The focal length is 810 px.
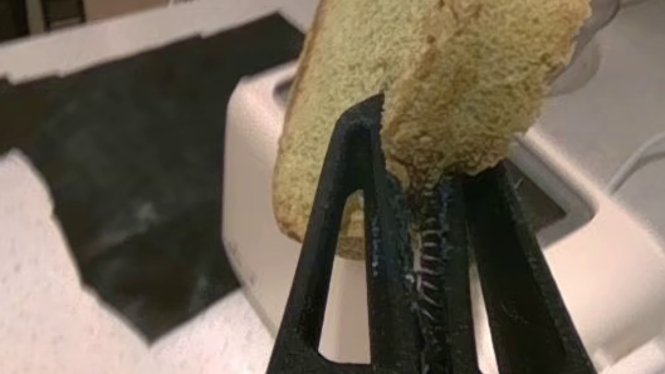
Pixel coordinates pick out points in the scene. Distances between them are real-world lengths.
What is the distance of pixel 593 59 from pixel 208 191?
1.184 feet

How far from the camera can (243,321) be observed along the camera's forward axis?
499 mm

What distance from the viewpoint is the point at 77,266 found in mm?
512

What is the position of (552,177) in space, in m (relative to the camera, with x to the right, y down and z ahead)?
(0.101, -0.005, 0.375)

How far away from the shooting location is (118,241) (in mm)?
529

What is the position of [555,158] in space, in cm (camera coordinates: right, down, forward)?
(10.4, -1.4, 38.2)

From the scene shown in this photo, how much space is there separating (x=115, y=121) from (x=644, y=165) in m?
0.404

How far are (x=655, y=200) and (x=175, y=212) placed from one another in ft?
1.144

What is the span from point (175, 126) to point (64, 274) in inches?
5.85

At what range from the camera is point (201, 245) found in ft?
1.746

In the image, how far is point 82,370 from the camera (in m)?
0.464

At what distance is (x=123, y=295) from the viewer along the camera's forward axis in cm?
50.1

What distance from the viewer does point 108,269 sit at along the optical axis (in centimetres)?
51.3

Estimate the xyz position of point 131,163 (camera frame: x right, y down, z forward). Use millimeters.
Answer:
(-144, -17, 574)

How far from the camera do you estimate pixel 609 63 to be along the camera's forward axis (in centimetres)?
70.7

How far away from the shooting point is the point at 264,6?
722 mm
